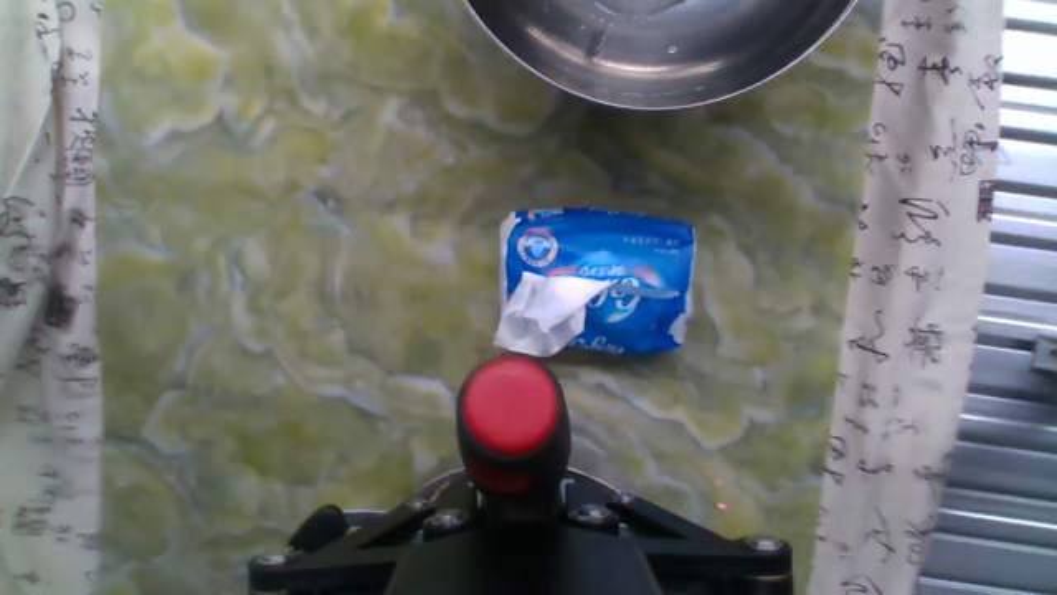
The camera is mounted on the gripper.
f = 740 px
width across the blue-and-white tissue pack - 0.142 m.
